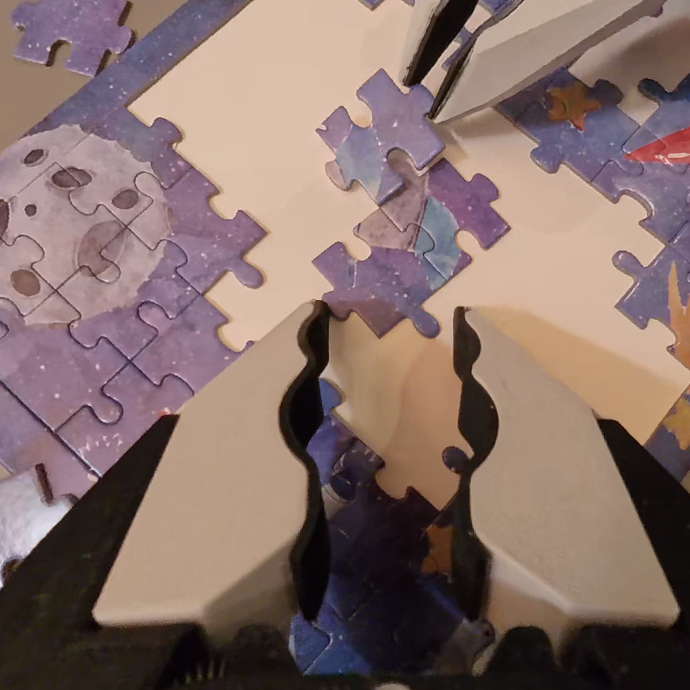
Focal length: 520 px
Depth comparison of pixel 676,497 and the space jigsaw board at 222,2: the farther is the space jigsaw board at 222,2.
For pixel 664,591 versus pixel 414,219, closer to the camera is pixel 664,591.
distance from the moon at 57,215 to the space jigsaw board at 222,2 is roughly 90 mm
Between pixel 42,115 and pixel 367,376, the nearer to the camera turns out to be pixel 367,376.
